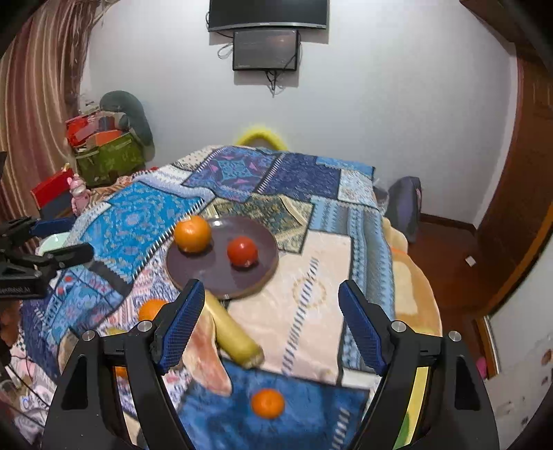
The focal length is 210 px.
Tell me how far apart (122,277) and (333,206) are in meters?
0.495

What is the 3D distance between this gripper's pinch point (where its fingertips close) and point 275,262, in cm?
20.8

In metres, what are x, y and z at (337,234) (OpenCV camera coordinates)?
(0.139, 0.012, 0.428)

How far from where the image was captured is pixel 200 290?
0.345 feet

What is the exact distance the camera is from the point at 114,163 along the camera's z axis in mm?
1194

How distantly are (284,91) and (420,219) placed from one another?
4.863 feet

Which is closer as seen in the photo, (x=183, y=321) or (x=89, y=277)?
(x=183, y=321)

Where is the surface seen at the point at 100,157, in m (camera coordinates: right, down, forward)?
(-1.193, -0.500, 1.085)

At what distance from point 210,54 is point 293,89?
2.032 ft

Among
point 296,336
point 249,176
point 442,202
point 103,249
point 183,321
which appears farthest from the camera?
point 442,202

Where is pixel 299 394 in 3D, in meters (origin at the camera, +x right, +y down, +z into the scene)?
(0.035, 0.199, 0.200)

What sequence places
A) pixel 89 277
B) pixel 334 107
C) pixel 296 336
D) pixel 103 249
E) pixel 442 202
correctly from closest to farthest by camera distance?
pixel 296 336 → pixel 89 277 → pixel 103 249 → pixel 334 107 → pixel 442 202

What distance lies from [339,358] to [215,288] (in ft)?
0.676

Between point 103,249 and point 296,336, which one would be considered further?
point 103,249

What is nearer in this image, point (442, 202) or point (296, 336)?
point (296, 336)

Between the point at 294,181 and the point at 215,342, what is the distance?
472 mm

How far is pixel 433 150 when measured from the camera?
1.151 metres

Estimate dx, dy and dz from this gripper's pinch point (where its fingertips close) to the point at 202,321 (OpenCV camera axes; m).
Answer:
(-0.081, 0.071, 0.097)

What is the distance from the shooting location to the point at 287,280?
1.092 ft

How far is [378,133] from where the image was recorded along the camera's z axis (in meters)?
1.192

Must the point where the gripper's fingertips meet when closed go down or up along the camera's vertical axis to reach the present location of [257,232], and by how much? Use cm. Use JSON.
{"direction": "up", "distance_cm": 3.1}

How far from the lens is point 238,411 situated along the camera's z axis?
0.177 m

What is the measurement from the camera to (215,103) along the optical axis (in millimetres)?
1243

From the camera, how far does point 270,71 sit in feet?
3.485

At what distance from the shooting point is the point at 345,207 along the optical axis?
1.691ft

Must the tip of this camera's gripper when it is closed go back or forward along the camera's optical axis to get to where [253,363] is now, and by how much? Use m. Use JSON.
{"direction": "forward", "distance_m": 0.084}

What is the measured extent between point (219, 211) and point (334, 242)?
0.265 meters
